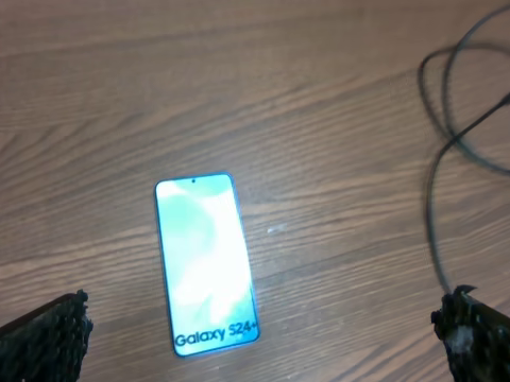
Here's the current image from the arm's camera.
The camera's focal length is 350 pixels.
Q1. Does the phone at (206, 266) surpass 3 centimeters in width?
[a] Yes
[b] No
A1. a

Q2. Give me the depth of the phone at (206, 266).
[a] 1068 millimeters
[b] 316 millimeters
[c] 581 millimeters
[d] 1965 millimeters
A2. b

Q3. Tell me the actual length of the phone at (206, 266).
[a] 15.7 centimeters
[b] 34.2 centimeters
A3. a

